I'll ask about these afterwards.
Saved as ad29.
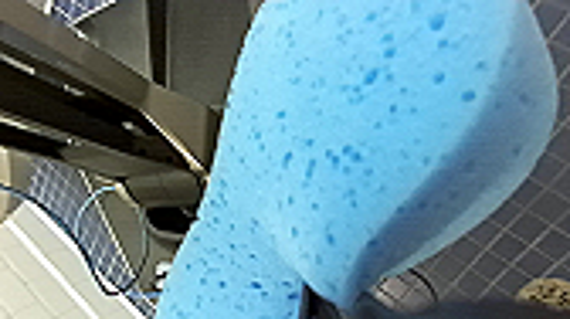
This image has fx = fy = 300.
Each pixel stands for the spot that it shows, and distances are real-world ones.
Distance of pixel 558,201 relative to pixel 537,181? 4.7 cm.
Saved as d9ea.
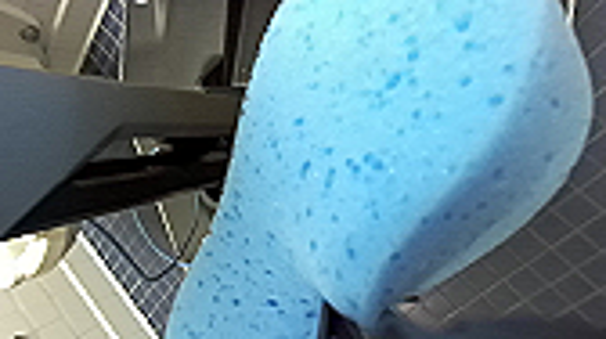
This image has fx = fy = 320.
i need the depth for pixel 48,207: 14.6 cm.
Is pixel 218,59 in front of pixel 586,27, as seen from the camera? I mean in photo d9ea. No.
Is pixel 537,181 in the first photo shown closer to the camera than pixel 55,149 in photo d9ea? No.
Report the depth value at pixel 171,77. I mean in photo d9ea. 52.9 cm.
